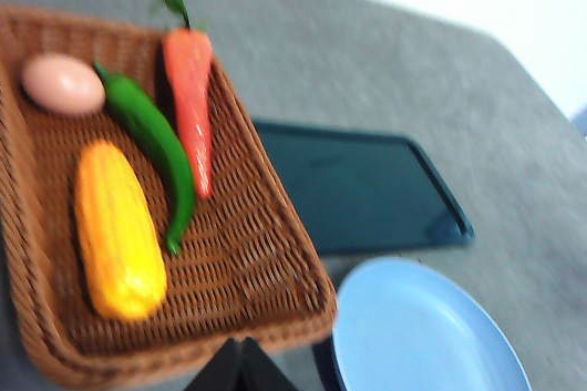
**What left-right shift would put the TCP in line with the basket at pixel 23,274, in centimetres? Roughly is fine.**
Left by 12 centimetres

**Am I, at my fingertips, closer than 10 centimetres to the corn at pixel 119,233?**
No

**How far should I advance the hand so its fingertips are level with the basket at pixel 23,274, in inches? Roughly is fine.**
Around 5 inches

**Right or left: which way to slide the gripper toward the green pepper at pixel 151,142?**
Left

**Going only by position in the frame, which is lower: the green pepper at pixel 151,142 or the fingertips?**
The fingertips

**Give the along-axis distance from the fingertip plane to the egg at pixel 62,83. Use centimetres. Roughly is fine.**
Around 30 centimetres

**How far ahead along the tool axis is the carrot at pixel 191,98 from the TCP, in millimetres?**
Around 332 millimetres

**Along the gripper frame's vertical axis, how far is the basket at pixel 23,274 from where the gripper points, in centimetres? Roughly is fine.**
Down by 4 centimetres

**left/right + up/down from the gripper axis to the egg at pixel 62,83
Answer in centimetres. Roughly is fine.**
Left by 14 centimetres, then up by 4 centimetres

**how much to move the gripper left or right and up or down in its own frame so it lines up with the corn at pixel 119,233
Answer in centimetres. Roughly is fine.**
Left by 8 centimetres, then down by 4 centimetres

